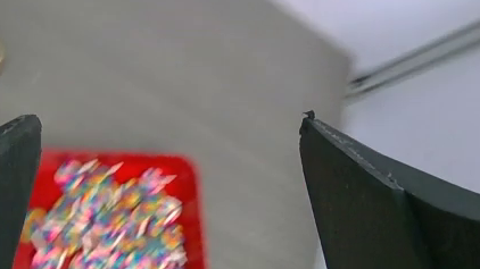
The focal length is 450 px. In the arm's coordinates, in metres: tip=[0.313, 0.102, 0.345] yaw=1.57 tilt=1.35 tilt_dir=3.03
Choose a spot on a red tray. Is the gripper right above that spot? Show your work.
Red tray: pixel (44, 193)
Going straight down, the gripper lands at: (19, 230)
Error right in the image ≈ 0.018 m
Error up in the image ≈ 0.036 m
Image right, in the arm's axes = (cos(yaw), sin(yaw)) = (cos(1.57), sin(1.57)) = (0.001, 1.000)
Image up, in the arm's axes = (-sin(yaw), cos(yaw)) = (-1.000, 0.001)
Move = error right × image right + error up × image up = 0.018 × (0.001, 1.000) + 0.036 × (-1.000, 0.001) = (-0.036, 0.018) m
New position = tip + move = (0.313, 0.102) + (-0.036, 0.018) = (0.277, 0.120) m
Length of the move = √((-0.036)² + 0.018²) = 0.040 m
Lined up (within 0.02 m)? 0.040 ≥ 0.02, so no
